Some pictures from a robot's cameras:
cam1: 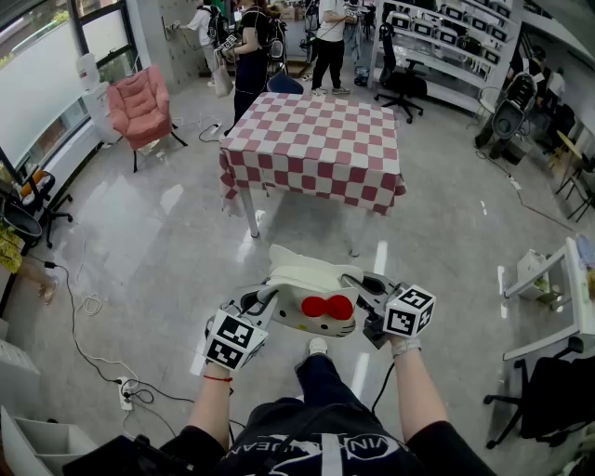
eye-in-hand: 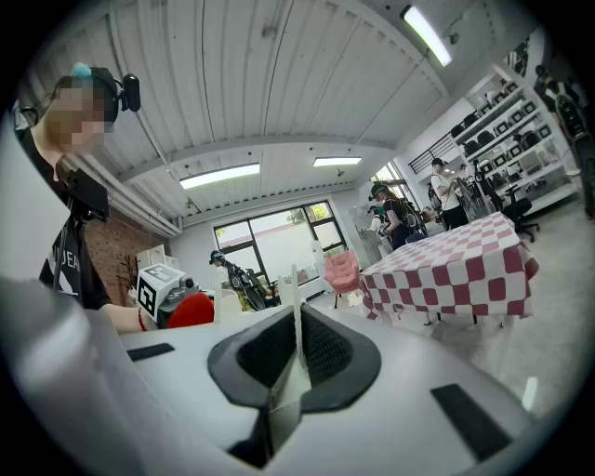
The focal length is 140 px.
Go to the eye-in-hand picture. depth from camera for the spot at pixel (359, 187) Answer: Approximately 4.34 metres
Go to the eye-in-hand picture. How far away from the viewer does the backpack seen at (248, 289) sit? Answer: Approximately 2.07 metres
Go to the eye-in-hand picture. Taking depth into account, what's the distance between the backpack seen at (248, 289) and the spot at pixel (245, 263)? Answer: Approximately 1.27 metres
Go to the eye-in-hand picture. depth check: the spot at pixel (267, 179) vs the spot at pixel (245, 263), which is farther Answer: The spot at pixel (245, 263)
